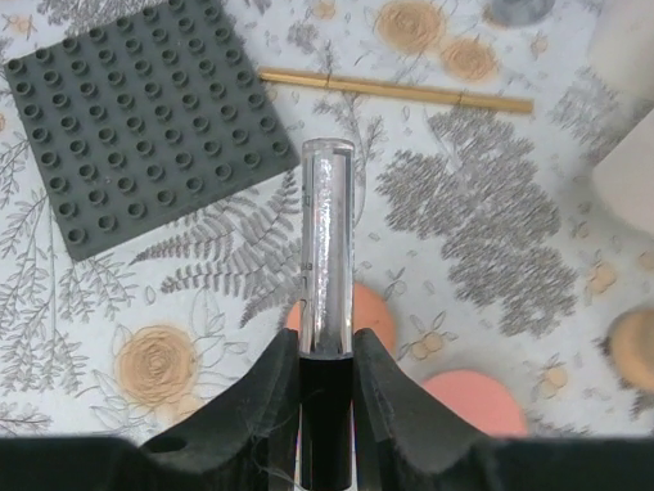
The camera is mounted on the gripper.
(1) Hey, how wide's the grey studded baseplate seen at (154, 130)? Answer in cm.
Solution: Side to side, the width of the grey studded baseplate seen at (154, 130) is about 12.6 cm.
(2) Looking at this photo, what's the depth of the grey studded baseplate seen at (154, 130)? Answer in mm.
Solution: Along the camera's viewing axis, the grey studded baseplate seen at (154, 130) is 299 mm out.
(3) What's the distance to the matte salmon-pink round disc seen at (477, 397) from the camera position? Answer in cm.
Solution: The camera is separated from the matte salmon-pink round disc seen at (477, 397) by 24.8 cm.
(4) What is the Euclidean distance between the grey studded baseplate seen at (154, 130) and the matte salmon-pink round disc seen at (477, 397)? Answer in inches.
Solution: The straight-line distance between the grey studded baseplate seen at (154, 130) and the matte salmon-pink round disc seen at (477, 397) is 8.4 in.
